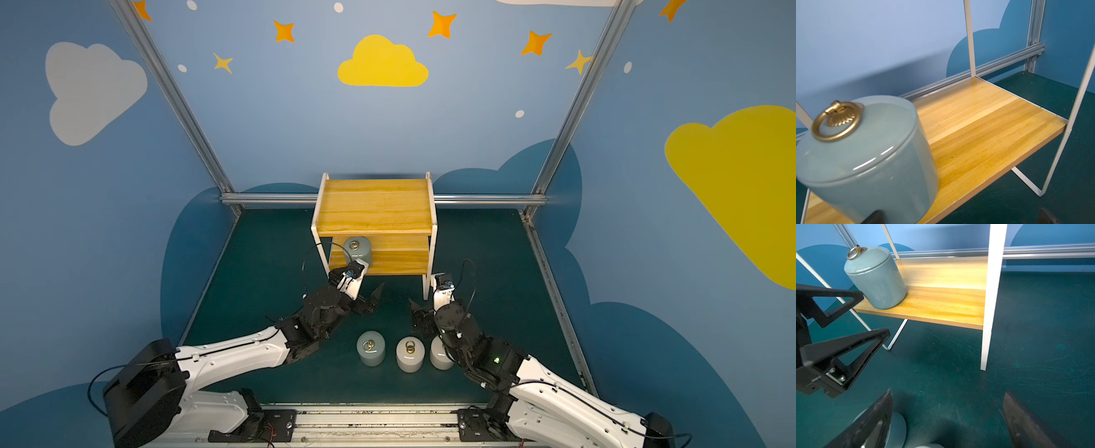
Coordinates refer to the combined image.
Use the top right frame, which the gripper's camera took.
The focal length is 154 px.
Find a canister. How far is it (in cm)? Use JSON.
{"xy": [866, 159], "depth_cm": 7.3}
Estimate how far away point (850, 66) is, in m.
0.40
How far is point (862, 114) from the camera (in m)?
0.09
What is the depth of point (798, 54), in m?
0.34
